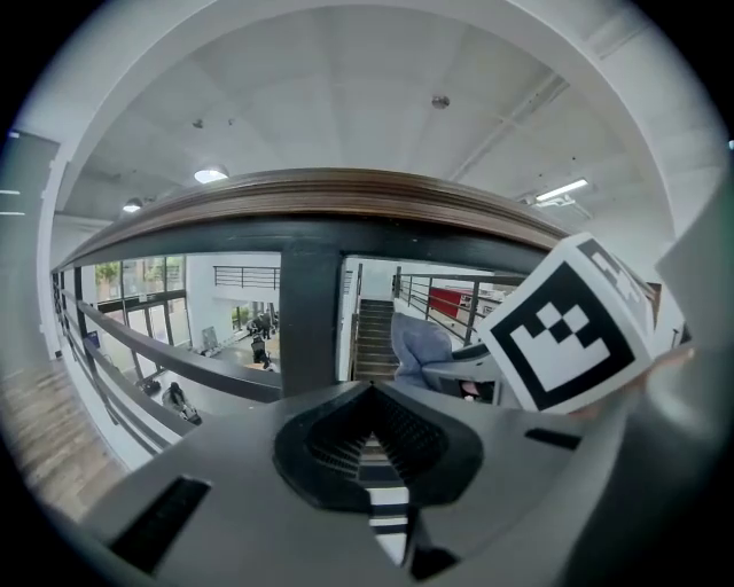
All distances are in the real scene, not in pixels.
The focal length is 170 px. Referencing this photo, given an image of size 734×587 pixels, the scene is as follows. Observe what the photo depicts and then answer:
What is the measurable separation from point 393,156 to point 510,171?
260.5cm

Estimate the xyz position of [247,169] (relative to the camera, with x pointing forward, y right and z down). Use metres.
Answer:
(3.289, -3.138, -3.266)

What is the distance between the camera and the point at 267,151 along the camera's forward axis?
284.6 centimetres

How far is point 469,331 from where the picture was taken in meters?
1.823

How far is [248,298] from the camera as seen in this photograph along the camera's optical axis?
6.167 m

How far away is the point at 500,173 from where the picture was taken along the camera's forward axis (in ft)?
9.169

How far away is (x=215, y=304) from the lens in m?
6.212

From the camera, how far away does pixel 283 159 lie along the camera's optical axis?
128.70 inches

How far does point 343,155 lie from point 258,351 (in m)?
6.489

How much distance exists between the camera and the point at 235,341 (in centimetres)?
733.3

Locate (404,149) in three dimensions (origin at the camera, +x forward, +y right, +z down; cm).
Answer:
(300.6, 73.4, -313.1)

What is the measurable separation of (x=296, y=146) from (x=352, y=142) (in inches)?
48.00

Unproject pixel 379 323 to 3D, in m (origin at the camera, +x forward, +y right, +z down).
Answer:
(5.440, 0.294, 0.879)

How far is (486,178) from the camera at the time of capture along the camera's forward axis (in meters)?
3.134

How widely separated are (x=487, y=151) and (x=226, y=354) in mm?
10588

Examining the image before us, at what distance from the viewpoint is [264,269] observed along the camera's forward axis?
6.166m
